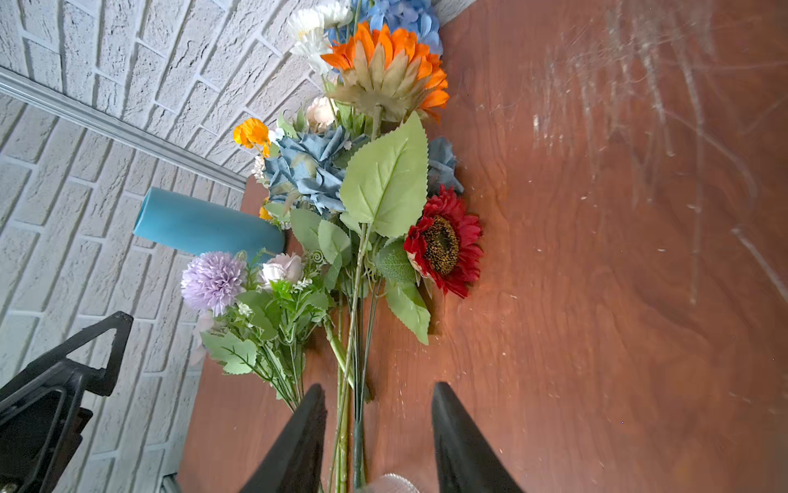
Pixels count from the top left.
Side offset from my fingertips to the small red bloom?
1: 54 mm to the left
2: 54 mm to the right
Answer: 2: 54 mm to the right
Along the approach direction, how far must the gripper still advance to reach the small red bloom?
1: 75 mm
2: 149 mm
Answer: 2: 149 mm
